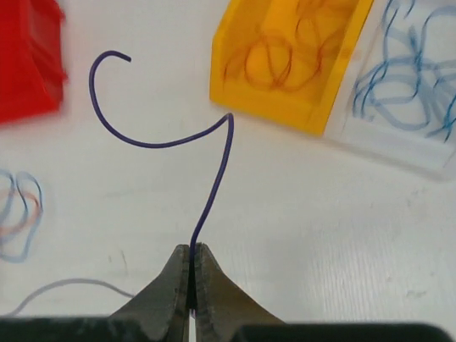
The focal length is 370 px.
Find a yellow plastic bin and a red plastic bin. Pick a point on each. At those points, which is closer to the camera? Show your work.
Yellow plastic bin: pixel (286, 40), depth ≈ 39.9 cm
Red plastic bin: pixel (3, 76), depth ≈ 49.6 cm
Compare the depths: 39.9 < 49.6
Closer to the camera: yellow plastic bin
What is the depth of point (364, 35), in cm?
30.6
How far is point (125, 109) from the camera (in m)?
0.45
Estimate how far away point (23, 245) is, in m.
0.45
